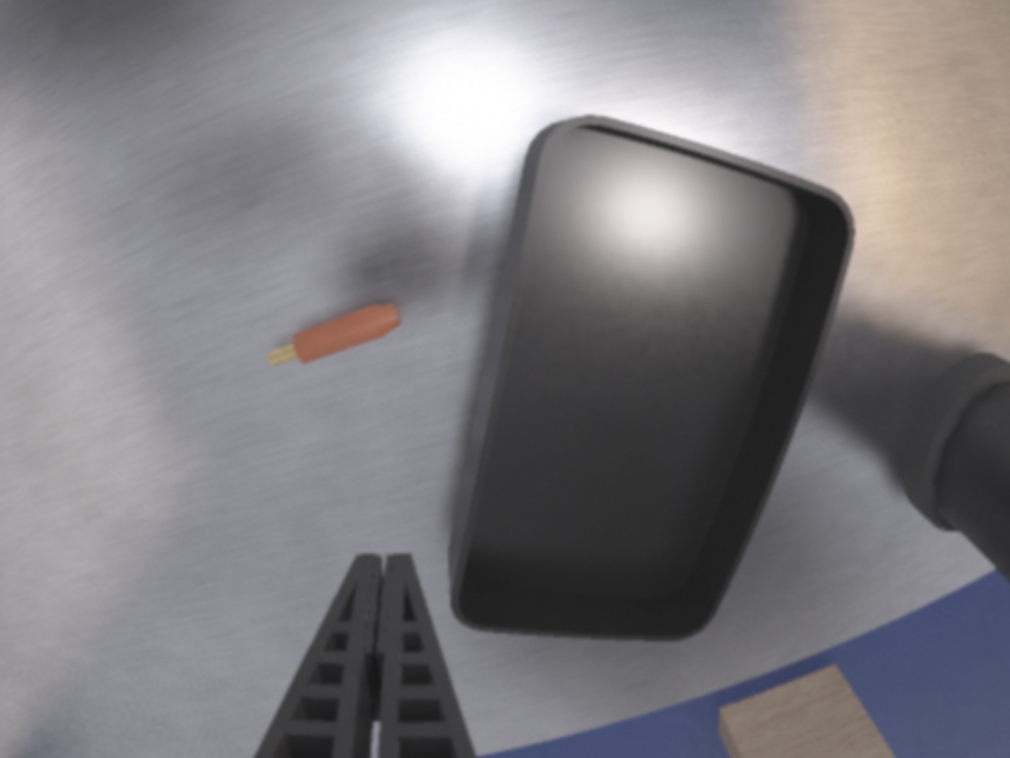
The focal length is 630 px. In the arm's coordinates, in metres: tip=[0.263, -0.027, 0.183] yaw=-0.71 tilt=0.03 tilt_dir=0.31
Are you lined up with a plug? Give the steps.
Plug: at (339, 334)
Spot straight below the gripper: (404, 372)
Gap right in the image ≈ -0.020 m
Gap up in the image ≈ 0.017 m
Image right, in the arm's axes = (cos(yaw), sin(yaw)) = (cos(-0.71), sin(-0.71)) = (0.758, -0.652)
Image up, in the arm's axes = (-sin(yaw), cos(yaw)) = (0.652, 0.758)
Move = gap right * image right + gap up * image up = -0.020 * (0.758, -0.652) + 0.017 * (0.652, 0.758) = (-0.004, 0.026) m
Goal = tip + move = (0.263, -0.027) + (-0.004, 0.026) = (0.259, -0.001) m
Length of the move = sqrt((-0.004)^2 + 0.026^2) = 0.026 m
Lined up (within 0.02 m)? 0.026 >= 0.02, so no
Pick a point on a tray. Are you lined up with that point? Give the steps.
Tray: at (639, 381)
Spot straight below the gripper: (404, 372)
Gap right in the image ≈ 0.084 m
Gap up in the image ≈ -0.004 m
Image right, in the arm's axes = (cos(yaw), sin(yaw)) = (cos(-0.71), sin(-0.71)) = (0.758, -0.652)
Image up, in the arm's axes = (-sin(yaw), cos(yaw)) = (0.652, 0.758)
Move = gap right * image right + gap up * image up = 0.084 * (0.758, -0.652) + (-0.004) * (0.652, 0.758) = (0.061, -0.058) m
Goal = tip + move = (0.263, -0.027) + (0.061, -0.058) = (0.324, -0.085) m
Length of the move = sqrt(0.061^2 + (-0.058)^2) = 0.084 m
Lined up (within 0.02 m)? 0.084 >= 0.02, so no
